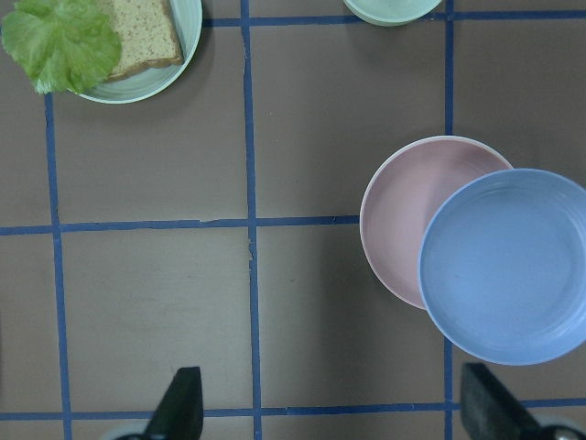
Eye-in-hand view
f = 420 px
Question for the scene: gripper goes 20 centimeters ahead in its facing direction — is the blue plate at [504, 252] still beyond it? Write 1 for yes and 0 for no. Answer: 1
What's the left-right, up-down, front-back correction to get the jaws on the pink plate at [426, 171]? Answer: 14.6 centimeters to the right, 8.0 centimeters up, 36.3 centimeters forward
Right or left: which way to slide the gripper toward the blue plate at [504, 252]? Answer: right
